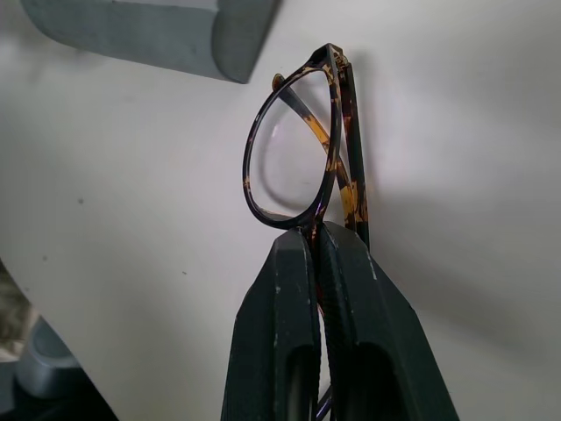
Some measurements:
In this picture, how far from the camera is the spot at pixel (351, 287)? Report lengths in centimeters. 6.7
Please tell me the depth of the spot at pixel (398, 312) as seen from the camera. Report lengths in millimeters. 64
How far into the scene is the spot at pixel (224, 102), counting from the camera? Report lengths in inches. 6.2
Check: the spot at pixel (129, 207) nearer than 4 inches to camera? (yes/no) No.
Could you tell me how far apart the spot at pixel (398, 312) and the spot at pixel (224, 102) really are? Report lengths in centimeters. 12.3
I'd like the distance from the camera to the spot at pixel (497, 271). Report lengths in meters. 0.098
